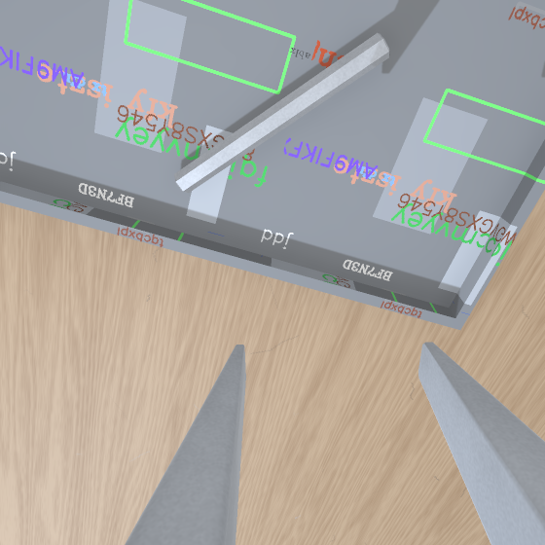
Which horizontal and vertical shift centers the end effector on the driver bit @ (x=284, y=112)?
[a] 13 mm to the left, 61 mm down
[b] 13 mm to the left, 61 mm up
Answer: b
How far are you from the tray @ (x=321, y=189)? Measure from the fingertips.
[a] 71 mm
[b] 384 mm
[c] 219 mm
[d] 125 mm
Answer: a
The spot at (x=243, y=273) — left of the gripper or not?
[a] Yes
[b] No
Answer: a
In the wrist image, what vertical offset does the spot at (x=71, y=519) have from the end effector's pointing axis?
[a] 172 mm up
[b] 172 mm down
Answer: b
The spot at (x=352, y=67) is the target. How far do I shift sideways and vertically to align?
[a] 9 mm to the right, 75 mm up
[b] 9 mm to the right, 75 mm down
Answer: a
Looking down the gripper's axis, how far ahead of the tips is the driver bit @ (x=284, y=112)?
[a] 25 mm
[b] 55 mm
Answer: b
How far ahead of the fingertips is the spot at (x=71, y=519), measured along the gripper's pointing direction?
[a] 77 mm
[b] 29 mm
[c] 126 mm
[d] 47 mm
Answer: a
